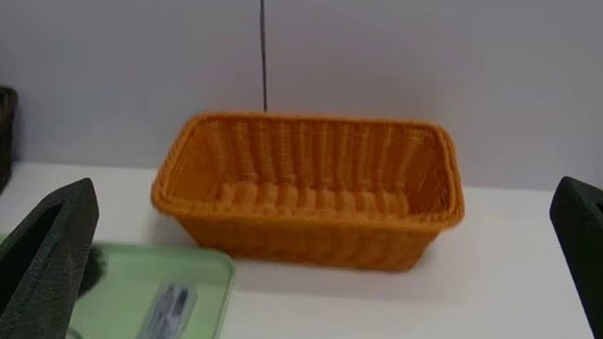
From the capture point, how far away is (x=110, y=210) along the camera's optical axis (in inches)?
26.35

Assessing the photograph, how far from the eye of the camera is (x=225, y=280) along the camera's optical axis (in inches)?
22.54

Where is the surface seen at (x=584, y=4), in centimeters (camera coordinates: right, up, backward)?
(26.8, 15.6, -59.6)

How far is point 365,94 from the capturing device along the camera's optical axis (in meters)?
0.675

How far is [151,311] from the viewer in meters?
0.525

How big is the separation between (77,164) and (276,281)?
1.124ft

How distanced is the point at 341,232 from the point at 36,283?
46.4 cm

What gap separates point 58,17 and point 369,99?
35.3 centimetres

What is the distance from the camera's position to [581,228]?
0.365ft

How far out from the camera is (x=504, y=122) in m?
0.678

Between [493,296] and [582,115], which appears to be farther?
[582,115]

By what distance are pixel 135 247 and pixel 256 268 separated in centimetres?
12.7

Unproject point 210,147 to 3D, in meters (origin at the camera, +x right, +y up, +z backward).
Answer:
(-0.106, 0.024, -0.690)

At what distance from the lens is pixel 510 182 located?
716 millimetres

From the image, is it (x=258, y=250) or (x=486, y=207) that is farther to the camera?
(x=486, y=207)

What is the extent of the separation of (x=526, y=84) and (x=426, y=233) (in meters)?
0.227

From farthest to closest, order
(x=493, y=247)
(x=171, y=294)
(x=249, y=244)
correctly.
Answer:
(x=493, y=247) > (x=249, y=244) > (x=171, y=294)

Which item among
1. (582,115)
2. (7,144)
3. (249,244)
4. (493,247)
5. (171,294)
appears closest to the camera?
(171,294)

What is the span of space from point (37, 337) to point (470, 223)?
2.003 feet

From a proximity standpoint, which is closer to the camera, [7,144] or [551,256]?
[551,256]

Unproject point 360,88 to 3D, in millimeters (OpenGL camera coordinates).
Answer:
(64, 87, -672)

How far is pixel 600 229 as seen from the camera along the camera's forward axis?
0.103 meters

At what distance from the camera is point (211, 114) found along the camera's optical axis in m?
0.686
